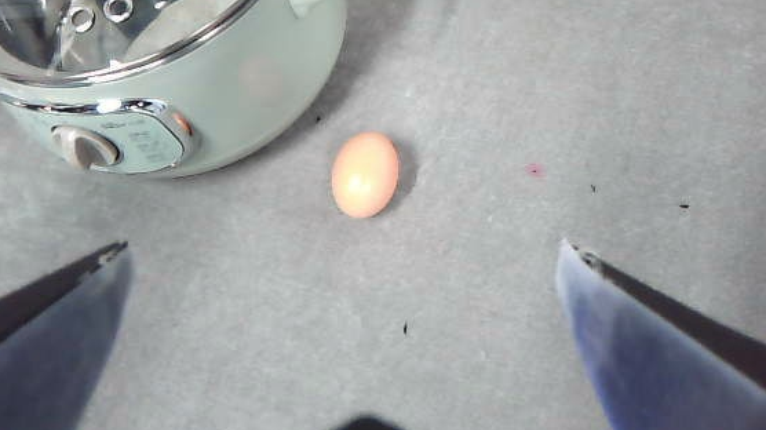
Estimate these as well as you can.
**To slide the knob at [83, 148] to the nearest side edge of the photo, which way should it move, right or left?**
left

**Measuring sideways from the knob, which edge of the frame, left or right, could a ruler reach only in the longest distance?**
right

